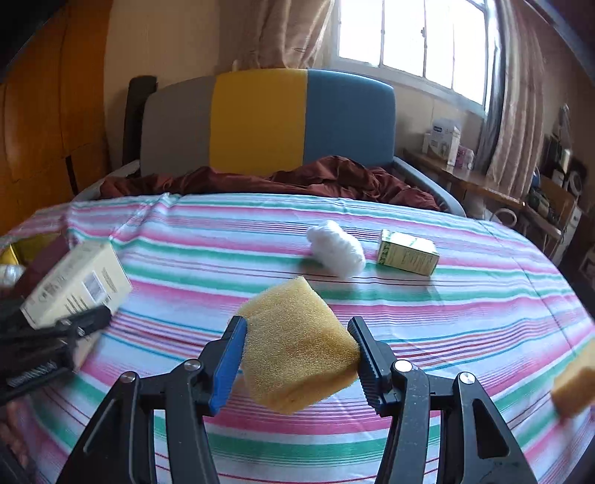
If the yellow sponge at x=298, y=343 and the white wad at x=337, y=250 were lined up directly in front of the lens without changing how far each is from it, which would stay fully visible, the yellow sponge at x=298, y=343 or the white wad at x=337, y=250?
the yellow sponge

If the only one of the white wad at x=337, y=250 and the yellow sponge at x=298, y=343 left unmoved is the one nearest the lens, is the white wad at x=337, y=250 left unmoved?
no

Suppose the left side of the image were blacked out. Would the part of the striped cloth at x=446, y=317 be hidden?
no

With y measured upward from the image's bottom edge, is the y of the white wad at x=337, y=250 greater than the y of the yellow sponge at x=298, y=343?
yes

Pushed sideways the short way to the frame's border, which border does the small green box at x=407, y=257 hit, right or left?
right

